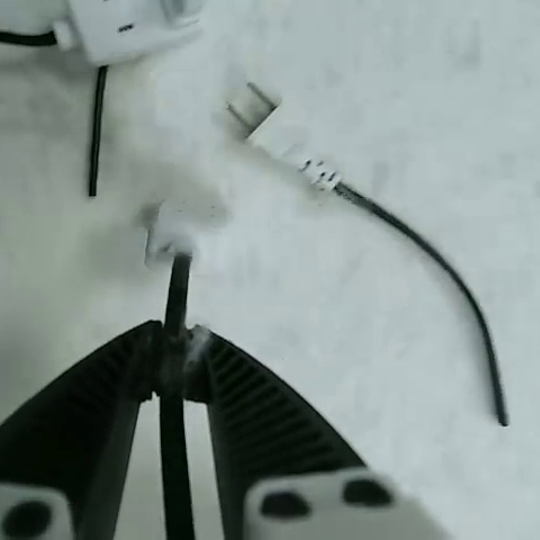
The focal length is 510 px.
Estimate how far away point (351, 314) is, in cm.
21.7
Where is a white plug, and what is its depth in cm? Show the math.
Position in the image: (116, 30)
Edge pixels: (55, 32), (199, 32)
Span in pixels = 199 - 55 = 144 px
Physical span ≈ 5.7 cm
Depth = focal length × physical span / span in pixels = 510 × 5.7 / 144 = 20.2 cm
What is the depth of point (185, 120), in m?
0.213
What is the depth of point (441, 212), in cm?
21.0
